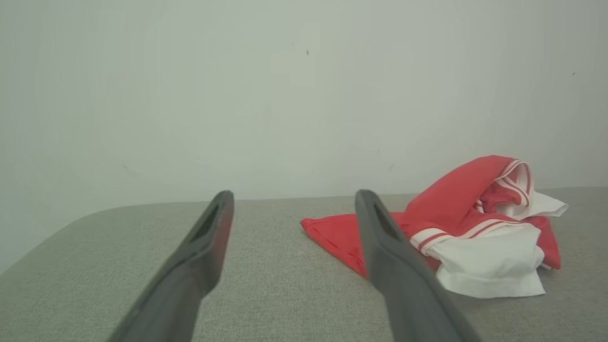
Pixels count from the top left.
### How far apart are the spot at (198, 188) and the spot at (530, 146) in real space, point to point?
76.3 cm

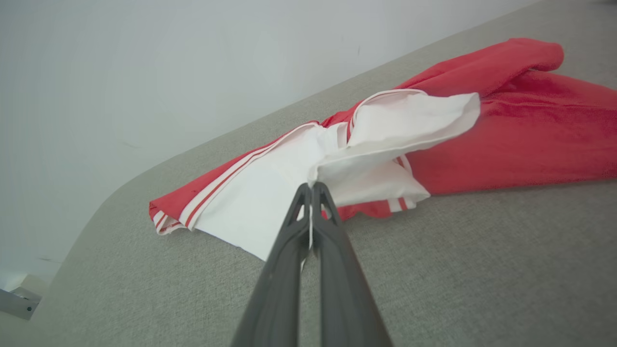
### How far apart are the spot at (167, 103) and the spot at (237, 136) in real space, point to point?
26.7 cm

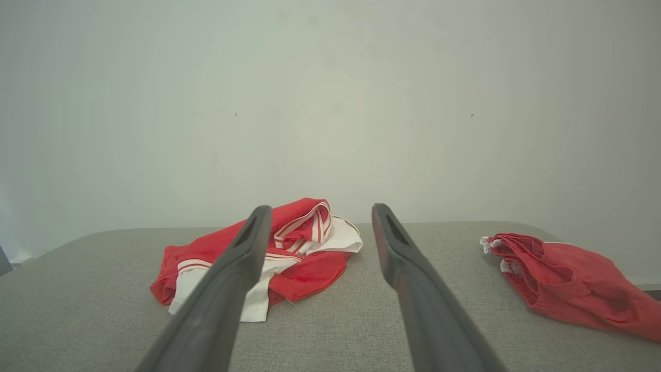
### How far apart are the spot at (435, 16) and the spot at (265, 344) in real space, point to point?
67.7 cm

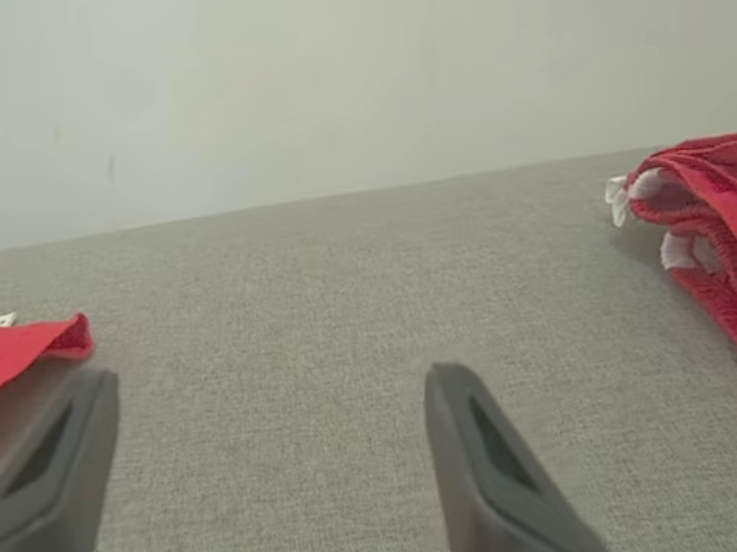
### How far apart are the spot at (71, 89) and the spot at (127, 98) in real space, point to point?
4.3 cm

